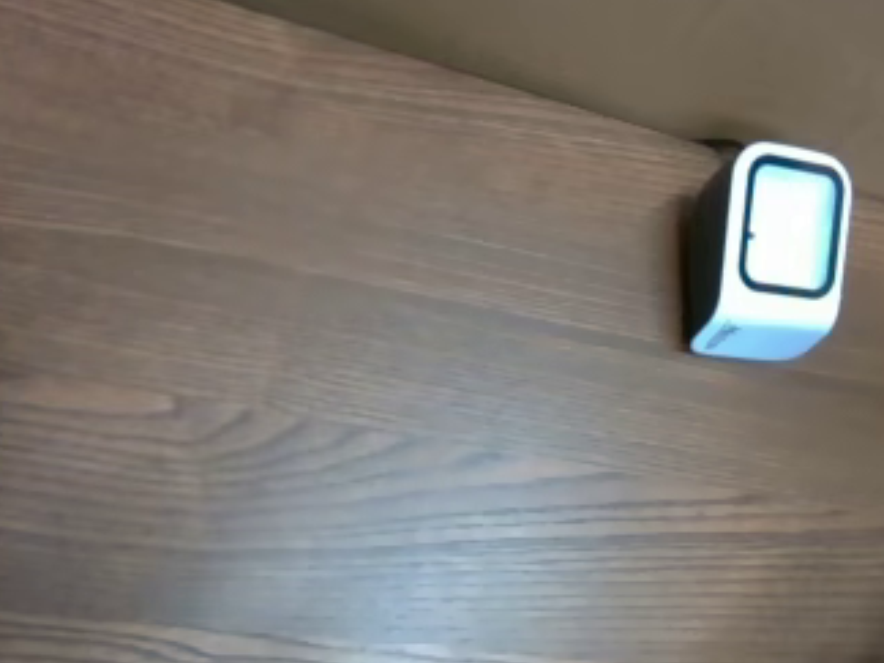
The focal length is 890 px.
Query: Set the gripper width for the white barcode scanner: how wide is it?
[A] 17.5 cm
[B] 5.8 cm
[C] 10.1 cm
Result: C
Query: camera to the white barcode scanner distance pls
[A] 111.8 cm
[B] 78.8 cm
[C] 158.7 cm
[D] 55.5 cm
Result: D
